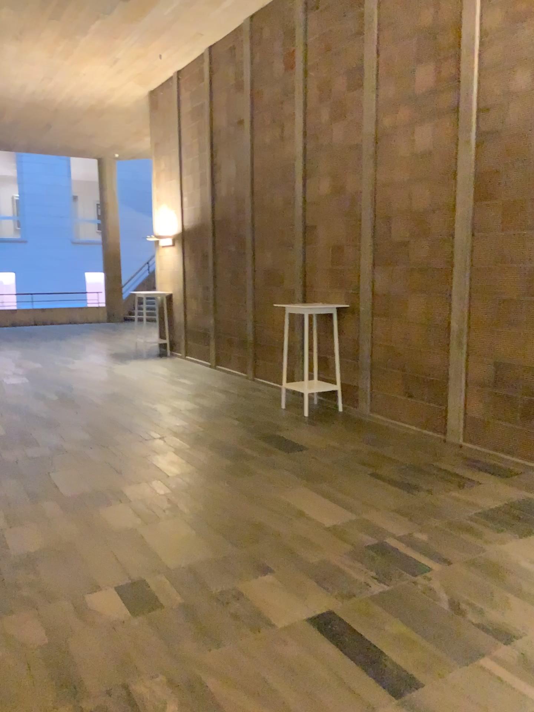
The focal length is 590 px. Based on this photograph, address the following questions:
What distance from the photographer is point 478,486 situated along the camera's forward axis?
13.7 feet

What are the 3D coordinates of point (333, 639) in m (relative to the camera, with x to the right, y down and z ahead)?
(0.29, 1.23, 2.48)

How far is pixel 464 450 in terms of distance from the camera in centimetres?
493

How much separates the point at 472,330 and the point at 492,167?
51.4 inches

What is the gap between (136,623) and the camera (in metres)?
2.59

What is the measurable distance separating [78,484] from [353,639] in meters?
2.46

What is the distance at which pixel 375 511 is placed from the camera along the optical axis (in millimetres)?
3768

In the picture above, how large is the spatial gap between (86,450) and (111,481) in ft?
2.44

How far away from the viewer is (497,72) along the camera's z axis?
456 cm

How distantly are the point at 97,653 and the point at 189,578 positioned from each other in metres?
0.65

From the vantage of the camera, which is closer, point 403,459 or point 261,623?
point 261,623

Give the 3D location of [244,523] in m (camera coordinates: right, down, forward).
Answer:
(-0.13, 1.07, 3.60)

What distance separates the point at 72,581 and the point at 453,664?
5.93ft

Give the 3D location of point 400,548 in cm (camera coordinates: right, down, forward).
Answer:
(75, 111, 328)

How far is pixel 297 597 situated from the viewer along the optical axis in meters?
2.79

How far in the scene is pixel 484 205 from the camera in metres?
4.70

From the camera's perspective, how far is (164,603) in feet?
8.98

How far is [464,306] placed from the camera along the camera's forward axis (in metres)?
4.91

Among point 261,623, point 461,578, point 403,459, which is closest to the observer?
point 261,623

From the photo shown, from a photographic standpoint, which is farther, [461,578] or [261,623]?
[461,578]

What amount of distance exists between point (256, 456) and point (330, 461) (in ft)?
2.01

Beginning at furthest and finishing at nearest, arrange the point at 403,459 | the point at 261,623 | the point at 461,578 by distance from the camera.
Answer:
the point at 403,459
the point at 461,578
the point at 261,623
